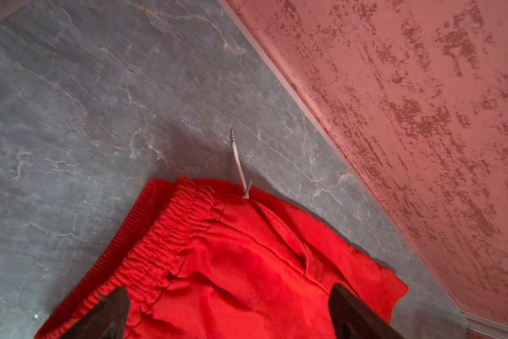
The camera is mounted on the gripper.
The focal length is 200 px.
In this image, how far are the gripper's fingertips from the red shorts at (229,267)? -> about 11.7 cm
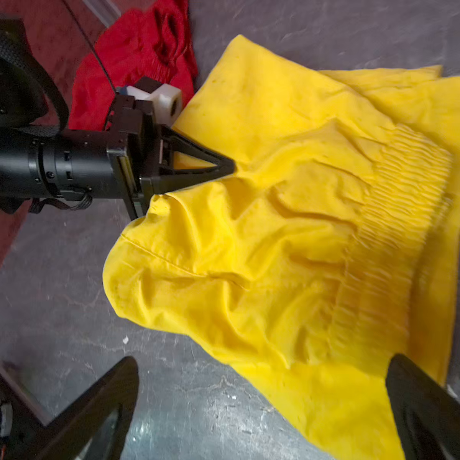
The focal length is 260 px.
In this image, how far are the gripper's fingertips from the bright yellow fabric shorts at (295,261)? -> about 10.5 cm
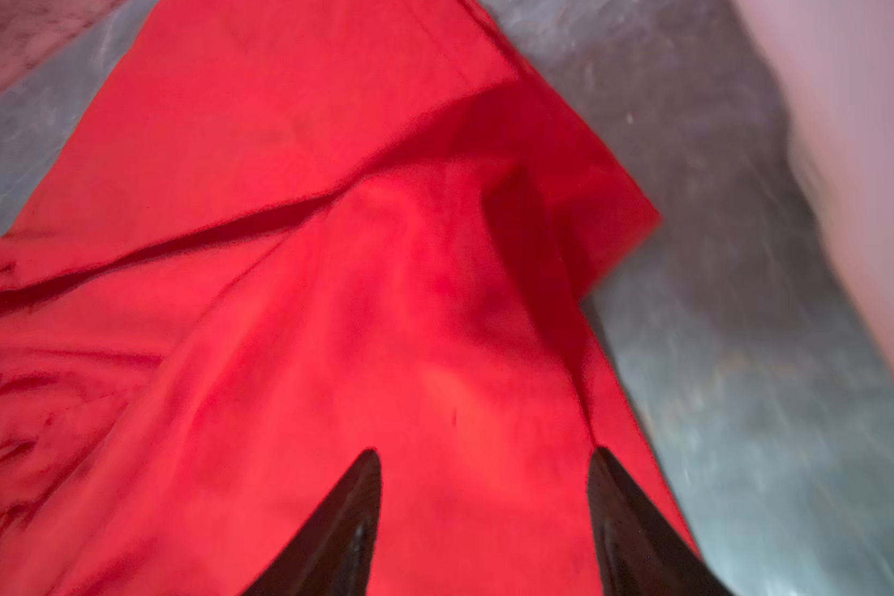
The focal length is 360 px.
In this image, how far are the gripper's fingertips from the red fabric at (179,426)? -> about 18.5 cm
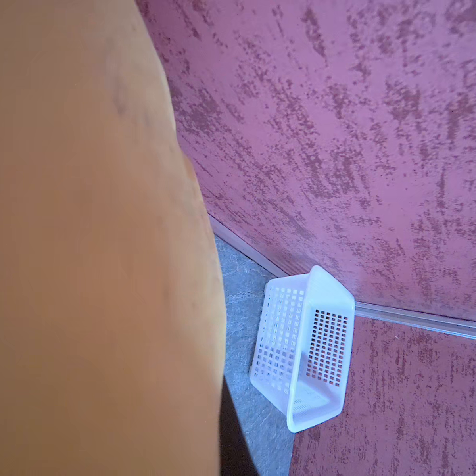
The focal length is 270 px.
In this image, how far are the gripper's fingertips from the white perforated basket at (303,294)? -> about 42.5 cm
